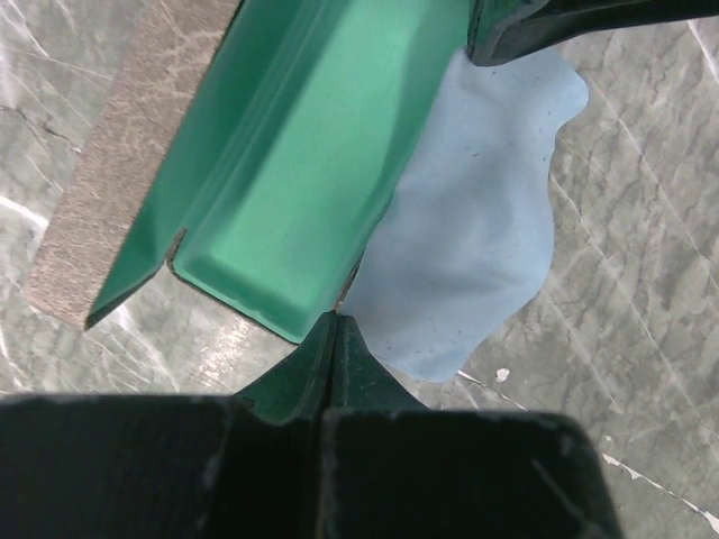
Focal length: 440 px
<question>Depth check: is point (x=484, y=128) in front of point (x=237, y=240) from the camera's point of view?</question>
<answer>Yep</answer>
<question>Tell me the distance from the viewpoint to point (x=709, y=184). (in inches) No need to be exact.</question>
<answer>7 in</answer>
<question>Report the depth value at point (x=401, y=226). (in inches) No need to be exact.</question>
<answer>6 in</answer>
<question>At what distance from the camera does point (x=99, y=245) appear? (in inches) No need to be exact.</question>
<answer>4 in</answer>
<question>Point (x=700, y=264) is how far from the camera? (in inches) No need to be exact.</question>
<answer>7 in</answer>
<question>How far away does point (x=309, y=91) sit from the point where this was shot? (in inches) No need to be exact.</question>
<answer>7 in</answer>
